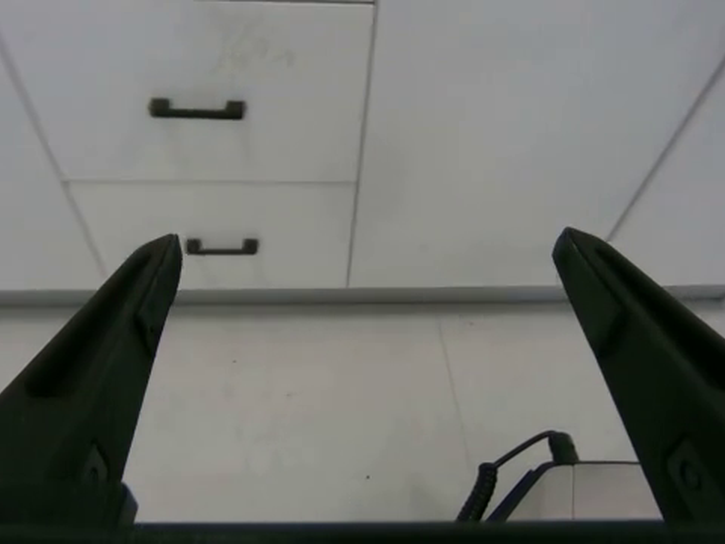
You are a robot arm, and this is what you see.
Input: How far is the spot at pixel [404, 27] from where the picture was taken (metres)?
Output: 0.505
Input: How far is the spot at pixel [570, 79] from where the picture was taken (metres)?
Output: 0.571
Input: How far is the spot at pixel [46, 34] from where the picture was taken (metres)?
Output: 0.477
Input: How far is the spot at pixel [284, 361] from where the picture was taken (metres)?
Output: 0.810
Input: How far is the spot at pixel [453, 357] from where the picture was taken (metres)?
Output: 0.857
